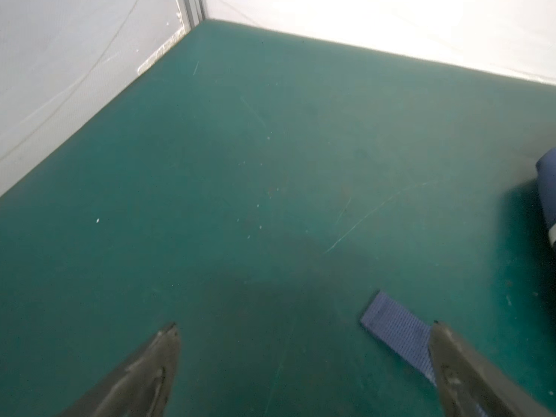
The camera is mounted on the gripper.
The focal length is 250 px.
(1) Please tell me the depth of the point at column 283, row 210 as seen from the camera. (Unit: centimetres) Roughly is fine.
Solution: approximately 20 cm
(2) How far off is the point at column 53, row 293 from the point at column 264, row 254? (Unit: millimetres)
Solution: approximately 132 mm
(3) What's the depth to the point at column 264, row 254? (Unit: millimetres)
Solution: approximately 182 mm
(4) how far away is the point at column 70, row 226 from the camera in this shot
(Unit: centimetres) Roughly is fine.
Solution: approximately 20 cm
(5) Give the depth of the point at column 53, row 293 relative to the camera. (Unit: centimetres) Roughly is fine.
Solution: approximately 18 cm
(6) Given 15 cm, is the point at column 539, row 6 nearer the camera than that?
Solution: no
